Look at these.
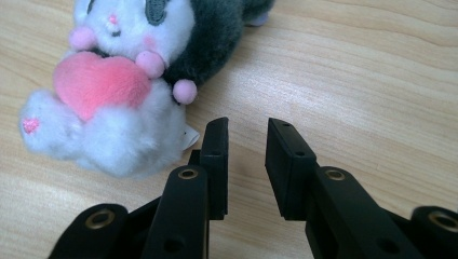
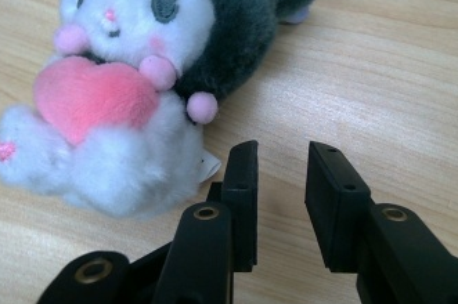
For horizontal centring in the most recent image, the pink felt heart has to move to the right.
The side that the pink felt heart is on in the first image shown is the left.
